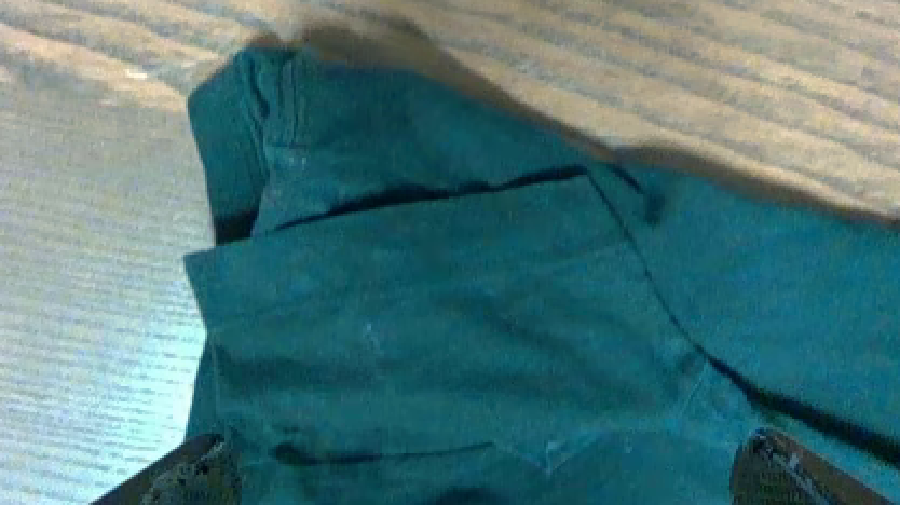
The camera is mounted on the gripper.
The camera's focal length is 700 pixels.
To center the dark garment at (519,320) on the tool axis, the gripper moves 0.010 m to the right and 0.058 m down.
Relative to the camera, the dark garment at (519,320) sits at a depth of 0.229 m.
